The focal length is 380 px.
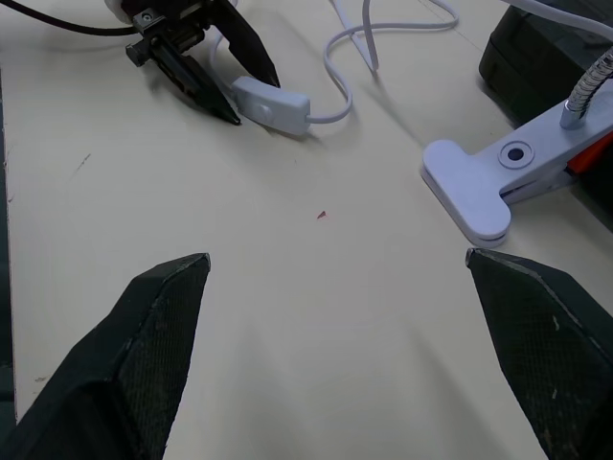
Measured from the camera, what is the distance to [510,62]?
0.909ft

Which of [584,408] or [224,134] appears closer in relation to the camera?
[584,408]

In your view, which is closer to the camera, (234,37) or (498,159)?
(498,159)

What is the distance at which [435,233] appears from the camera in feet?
0.758

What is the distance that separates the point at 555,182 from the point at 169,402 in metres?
0.266

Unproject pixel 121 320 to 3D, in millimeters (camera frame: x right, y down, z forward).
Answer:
(-31, 16, 65)

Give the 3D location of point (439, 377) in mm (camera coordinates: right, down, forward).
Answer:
(65, 70, 178)

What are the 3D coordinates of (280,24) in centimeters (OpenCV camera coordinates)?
(-2.0, -18.9, 34.6)

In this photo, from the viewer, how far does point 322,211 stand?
233 millimetres

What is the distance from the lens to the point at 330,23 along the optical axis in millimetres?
355

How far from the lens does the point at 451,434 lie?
6.40 inches

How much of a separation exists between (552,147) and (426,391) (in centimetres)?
15.4

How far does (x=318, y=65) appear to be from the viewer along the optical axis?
316 millimetres

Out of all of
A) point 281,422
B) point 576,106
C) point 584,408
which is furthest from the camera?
point 576,106

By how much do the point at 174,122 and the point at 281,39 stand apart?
0.441 ft

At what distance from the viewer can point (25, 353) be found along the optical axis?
17.6 centimetres

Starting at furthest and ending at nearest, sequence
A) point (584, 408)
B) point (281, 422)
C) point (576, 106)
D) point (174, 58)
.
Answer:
point (174, 58), point (576, 106), point (281, 422), point (584, 408)

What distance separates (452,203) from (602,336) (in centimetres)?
18.1

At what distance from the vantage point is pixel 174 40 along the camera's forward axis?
262 millimetres

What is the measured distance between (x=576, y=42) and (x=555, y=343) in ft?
0.842

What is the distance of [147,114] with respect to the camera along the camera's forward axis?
0.879ft

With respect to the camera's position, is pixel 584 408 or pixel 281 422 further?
pixel 281 422

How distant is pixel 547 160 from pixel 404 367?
14.3 centimetres
